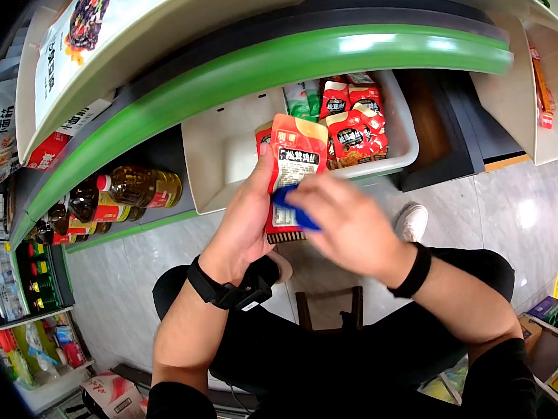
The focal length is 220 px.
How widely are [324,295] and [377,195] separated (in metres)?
0.38

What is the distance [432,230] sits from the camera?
2.045 ft

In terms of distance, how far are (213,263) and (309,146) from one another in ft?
0.57

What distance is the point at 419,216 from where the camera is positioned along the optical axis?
594mm

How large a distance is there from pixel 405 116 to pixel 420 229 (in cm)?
37.8

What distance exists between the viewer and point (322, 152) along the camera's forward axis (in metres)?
0.27

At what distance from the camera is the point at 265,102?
18.66 inches

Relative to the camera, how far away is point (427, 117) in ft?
1.32

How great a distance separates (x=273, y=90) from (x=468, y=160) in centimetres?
42.8

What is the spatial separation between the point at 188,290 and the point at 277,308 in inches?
21.36

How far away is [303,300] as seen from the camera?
66.6 cm

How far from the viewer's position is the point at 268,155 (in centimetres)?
22.7

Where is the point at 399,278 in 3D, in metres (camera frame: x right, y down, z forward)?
(0.125, 0.074, 0.202)

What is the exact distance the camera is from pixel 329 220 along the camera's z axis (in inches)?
7.94

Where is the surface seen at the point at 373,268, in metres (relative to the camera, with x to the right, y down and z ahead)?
(0.094, 0.060, 0.205)

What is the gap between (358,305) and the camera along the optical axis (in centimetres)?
58.3

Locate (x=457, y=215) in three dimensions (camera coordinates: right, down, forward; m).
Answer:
(0.626, 0.022, 0.601)
